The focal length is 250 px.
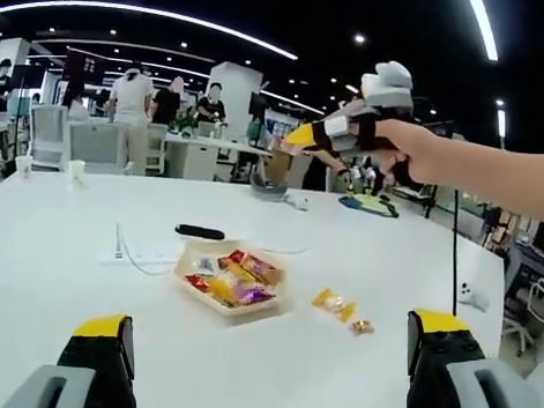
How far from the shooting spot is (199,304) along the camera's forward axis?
13.63 inches

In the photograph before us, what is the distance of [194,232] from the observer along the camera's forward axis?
0.55 meters

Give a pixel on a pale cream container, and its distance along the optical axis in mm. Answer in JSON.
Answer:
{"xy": [231, 286], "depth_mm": 377}

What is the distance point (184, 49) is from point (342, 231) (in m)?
5.55

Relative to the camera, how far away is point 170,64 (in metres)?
5.30

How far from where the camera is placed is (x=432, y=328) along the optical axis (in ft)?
0.26

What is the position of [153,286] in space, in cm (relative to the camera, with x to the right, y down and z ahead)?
(-19.3, 13.4, 35.0)

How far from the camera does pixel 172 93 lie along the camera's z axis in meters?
3.45

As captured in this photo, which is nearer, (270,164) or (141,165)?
(141,165)

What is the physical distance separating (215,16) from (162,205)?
161.04 inches

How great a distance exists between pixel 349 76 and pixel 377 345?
18.695 feet

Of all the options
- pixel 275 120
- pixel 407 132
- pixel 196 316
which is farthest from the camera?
pixel 275 120

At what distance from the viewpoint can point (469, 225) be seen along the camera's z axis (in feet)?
12.60

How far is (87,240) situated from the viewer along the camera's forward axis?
0.39 meters

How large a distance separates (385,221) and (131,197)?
1149 mm

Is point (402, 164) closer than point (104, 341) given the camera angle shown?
No

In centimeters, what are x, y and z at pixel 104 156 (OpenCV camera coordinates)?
(-114.8, -32.5, 137.2)

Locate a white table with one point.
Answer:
(16,265)

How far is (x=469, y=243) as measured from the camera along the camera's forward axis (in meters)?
1.18
